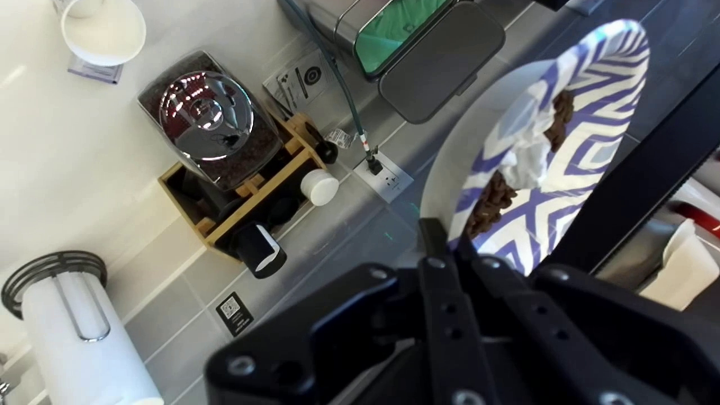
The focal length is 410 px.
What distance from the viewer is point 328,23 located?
2.150 feet

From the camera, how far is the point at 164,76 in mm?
630

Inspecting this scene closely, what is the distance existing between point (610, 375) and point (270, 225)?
753 millimetres

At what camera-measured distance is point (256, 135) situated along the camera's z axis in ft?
2.141

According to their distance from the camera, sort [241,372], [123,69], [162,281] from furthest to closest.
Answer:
[162,281] → [123,69] → [241,372]

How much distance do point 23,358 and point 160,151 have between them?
532 mm

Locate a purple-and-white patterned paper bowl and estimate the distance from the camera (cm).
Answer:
(591, 152), 21.9 cm

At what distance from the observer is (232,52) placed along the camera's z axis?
73.9 centimetres

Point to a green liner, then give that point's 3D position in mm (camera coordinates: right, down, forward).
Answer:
(387, 39), at (43, -284, 710)

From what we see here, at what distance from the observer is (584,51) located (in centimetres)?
14.0

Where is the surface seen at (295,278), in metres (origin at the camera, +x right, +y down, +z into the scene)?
(-0.132, 0.145, 0.807)

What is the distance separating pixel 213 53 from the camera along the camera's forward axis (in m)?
0.715

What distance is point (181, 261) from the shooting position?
0.871m

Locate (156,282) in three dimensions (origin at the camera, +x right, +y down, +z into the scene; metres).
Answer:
(-0.433, 0.163, 0.866)

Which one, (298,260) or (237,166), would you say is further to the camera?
(298,260)

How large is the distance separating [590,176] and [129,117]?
702 millimetres

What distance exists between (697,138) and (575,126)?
0.283m

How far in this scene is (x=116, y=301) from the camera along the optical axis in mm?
870

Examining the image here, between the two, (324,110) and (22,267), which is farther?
(324,110)
